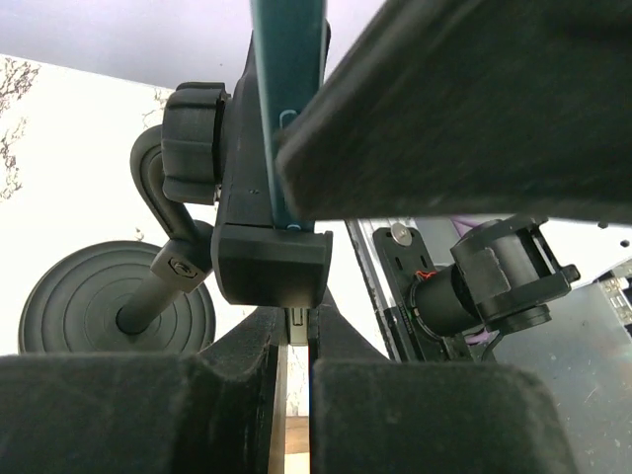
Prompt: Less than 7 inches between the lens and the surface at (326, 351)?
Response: yes

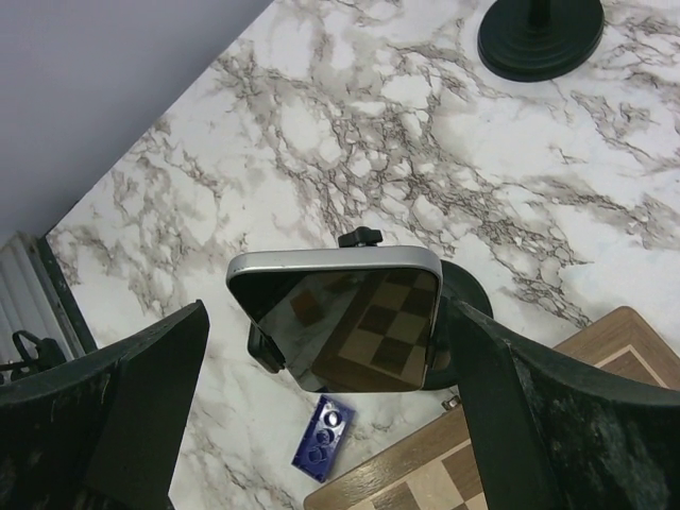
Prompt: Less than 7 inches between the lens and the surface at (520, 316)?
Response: no

